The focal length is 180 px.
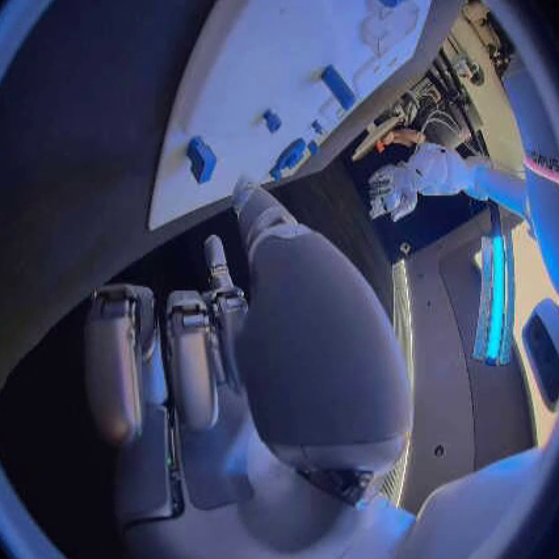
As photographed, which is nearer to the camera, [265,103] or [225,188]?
[265,103]

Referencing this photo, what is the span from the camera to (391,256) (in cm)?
276.0

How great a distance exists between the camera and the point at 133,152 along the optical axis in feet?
0.27

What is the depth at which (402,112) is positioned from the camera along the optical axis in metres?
1.09

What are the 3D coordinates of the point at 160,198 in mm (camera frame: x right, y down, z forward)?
(-113, -62, 139)

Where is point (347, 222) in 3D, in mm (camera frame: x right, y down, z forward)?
(697, -462, 1719)

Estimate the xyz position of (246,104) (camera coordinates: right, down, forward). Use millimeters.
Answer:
(-23, -104, 105)

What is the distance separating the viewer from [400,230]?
8.398ft

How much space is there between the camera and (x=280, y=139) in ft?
0.72

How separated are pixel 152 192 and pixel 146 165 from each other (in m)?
0.03

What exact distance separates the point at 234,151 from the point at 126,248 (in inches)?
6.03

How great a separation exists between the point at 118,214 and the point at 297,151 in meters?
0.27

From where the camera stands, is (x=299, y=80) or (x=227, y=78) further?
(x=299, y=80)

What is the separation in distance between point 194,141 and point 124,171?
58 millimetres

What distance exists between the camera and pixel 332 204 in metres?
1.59

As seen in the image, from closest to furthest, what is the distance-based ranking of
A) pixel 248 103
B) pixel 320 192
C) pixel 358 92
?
pixel 248 103
pixel 358 92
pixel 320 192

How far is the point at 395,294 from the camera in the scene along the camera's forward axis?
2.28 metres

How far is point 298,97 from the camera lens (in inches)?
5.65

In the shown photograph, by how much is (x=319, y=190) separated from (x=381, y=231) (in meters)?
1.79

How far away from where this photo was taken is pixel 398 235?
2.61 metres

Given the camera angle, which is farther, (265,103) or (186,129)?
(265,103)

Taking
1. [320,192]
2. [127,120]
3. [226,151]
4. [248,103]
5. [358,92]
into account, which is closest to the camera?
[127,120]

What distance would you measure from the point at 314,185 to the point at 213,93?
150.9 centimetres
